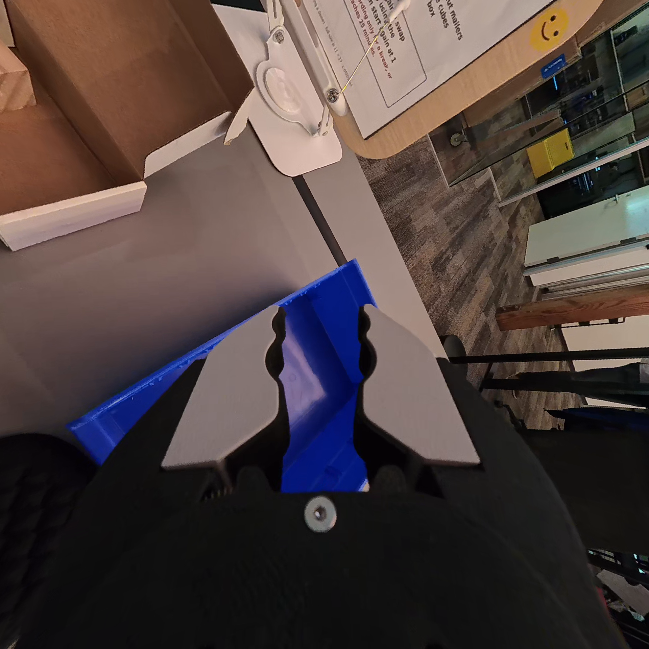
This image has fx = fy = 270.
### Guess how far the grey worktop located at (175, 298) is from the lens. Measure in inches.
Approx. 11.5 in.

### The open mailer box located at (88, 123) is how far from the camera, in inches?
Approx. 9.2 in.

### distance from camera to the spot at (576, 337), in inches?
Approx. 162.5 in.

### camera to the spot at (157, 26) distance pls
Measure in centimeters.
Approx. 22.3 cm.

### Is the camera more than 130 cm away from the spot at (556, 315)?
Yep.

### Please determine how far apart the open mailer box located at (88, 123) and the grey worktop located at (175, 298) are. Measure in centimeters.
Approx. 16.2 cm.

